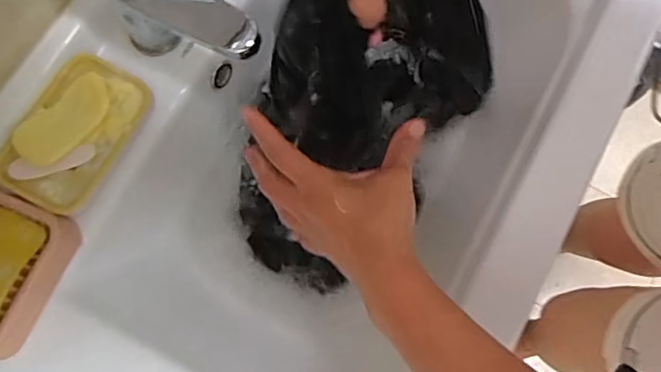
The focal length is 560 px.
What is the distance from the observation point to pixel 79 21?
51.7 centimetres

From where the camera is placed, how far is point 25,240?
49.2cm

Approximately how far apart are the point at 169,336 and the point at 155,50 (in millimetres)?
263

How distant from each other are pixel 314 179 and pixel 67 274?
0.26 m

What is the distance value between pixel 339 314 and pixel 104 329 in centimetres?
21.1

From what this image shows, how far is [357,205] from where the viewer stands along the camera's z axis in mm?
391

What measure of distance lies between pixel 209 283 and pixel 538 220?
12.53 inches

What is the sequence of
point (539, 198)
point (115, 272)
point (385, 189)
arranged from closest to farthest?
point (385, 189), point (539, 198), point (115, 272)

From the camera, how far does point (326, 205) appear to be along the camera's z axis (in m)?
0.40

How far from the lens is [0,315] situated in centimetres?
48.5

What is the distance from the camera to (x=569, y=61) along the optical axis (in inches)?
20.34

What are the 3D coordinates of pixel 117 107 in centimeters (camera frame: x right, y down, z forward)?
(-18.5, -6.9, 50.9)

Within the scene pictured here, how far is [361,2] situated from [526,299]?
275 mm

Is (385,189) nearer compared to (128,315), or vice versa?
(385,189)

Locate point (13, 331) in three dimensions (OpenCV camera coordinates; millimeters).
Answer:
(-252, 116, 487)

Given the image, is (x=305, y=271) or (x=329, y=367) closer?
(x=329, y=367)

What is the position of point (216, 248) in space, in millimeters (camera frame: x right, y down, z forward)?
(-114, 62, 591)

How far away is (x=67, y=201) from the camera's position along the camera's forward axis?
0.51 meters

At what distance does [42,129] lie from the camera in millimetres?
505

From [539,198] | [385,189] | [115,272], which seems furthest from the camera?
[115,272]

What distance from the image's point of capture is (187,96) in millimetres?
543

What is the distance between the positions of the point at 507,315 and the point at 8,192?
0.43 meters
